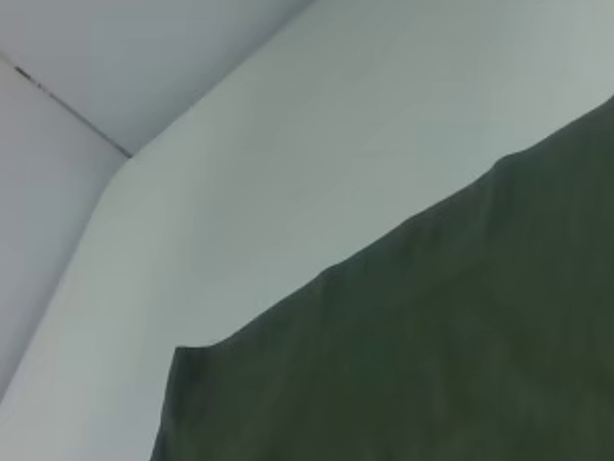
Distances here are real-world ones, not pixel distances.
Between pixel (574, 332) and pixel (49, 445), how far is it?
Answer: 0.547 metres
Between pixel (3, 66) and pixel (236, 45), how far is it?
Answer: 0.239 metres
Between pixel (480, 47) and pixel (204, 59), how far is it?
Answer: 0.494 metres
Report the depth value at pixel (3, 66).
Answer: 1.225 metres
